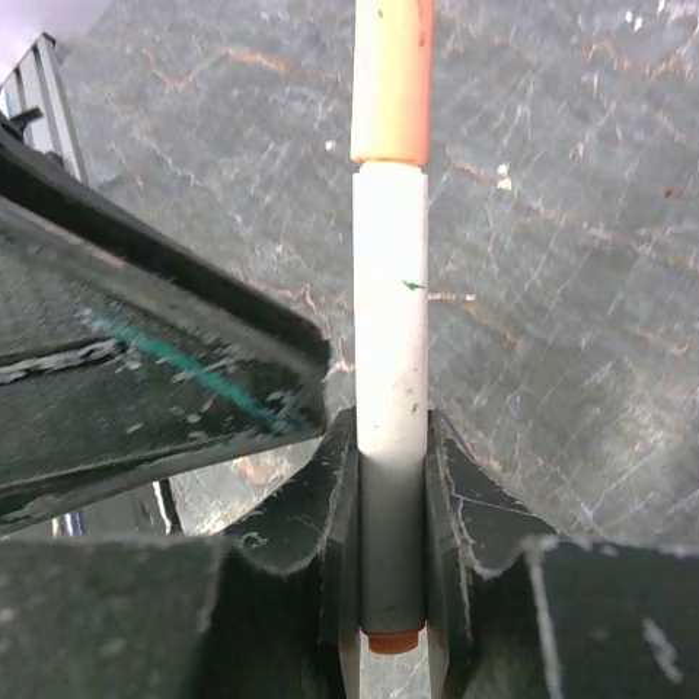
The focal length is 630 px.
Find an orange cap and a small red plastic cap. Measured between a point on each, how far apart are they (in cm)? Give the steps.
Orange cap: at (391, 101), depth ≈ 10.1 cm
Small red plastic cap: at (386, 644), depth ≈ 11.2 cm
Gap in the image plane ≈ 9.3 cm
Depth gap = 11.2 - 10.1 = 1.1 cm
Straight-line distance = sqrt(gap in the image plane^2 + depth gap^2) = sqrt(9.3^2 + 1.1^2) = 9.4 cm
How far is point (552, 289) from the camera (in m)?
0.23
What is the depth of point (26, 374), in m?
0.10
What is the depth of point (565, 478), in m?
0.20
